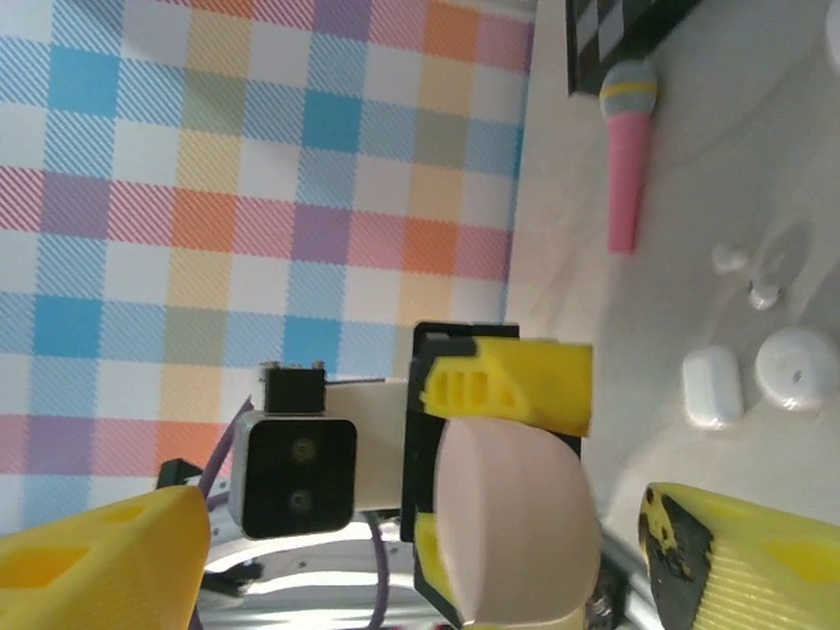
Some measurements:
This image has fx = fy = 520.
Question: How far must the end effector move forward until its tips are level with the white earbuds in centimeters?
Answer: Around 24.2 centimetres forward.

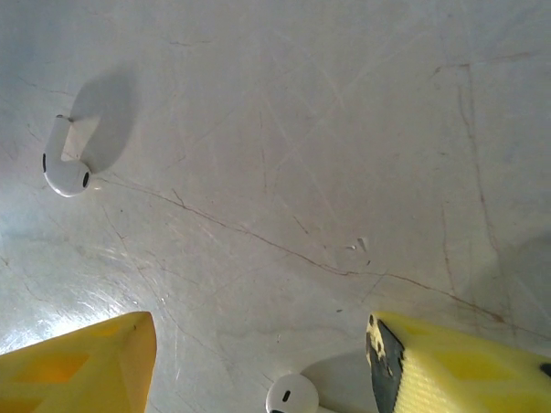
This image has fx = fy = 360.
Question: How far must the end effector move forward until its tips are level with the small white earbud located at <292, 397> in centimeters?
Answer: Around 0.6 centimetres forward.

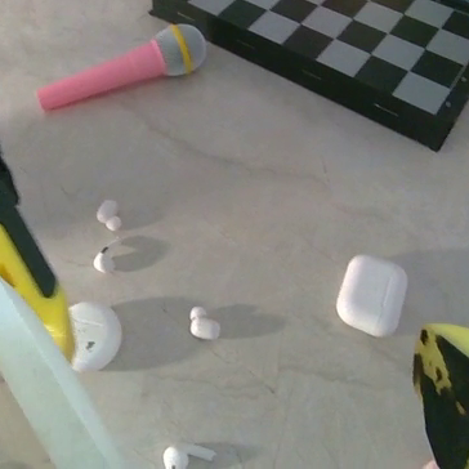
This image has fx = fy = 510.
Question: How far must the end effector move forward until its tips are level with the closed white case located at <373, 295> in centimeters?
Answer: Around 22.0 centimetres forward.

